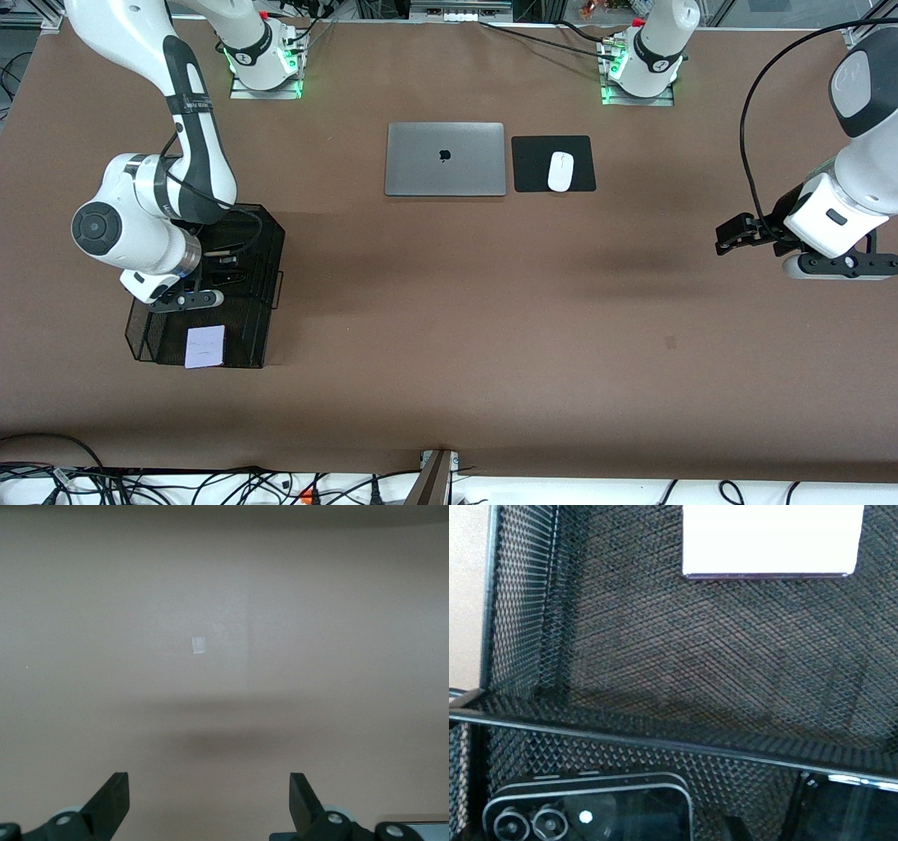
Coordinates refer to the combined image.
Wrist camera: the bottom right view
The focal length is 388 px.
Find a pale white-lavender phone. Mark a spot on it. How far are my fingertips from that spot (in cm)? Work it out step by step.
Where the fingertips would meet: at (610, 825), depth ≈ 16.4 cm
Pale white-lavender phone: at (773, 510), depth ≈ 16.1 cm
Ahead = object depth - fingertip depth = 16.1 - 16.4 = -0.3 cm
Right of the fingertips ≈ 6.9 cm
Down from the fingertips ≈ -13.3 cm
Distance = √(ahead² + right² + down²) = √((-0.3)² + 6.9² + (-13.3)²) = 15.0 cm
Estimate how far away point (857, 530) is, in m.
0.162
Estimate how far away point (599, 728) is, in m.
0.116
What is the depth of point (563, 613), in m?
0.239
